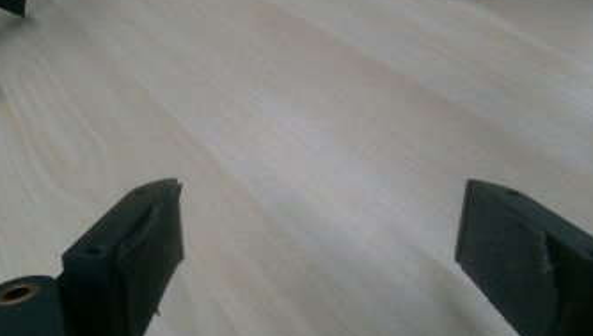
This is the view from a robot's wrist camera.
Q1. how far away is the spot at (279, 217) from the camera in this shot
Say it as you would aloud.
A1. fifteen centimetres

Q2. Can you estimate how far the spot at (279, 217) is from the spot at (235, 75)? Say it as you would aloud.
A2. eight centimetres

Q3. Distance, the spot at (160, 230) to the spot at (311, 88)? Say it as you would aloud.
A3. eleven centimetres

Q4. Which is nearer to us in this shot, the spot at (160, 230) or the spot at (311, 88)?
A4. the spot at (160, 230)

Q5. how far between the spot at (47, 95) and the spot at (345, 335)
Say it as you would aloud.
A5. twenty centimetres

Q6. Tell me: the spot at (345, 335) or the spot at (47, 95), which is nearer the camera?
A6. the spot at (345, 335)

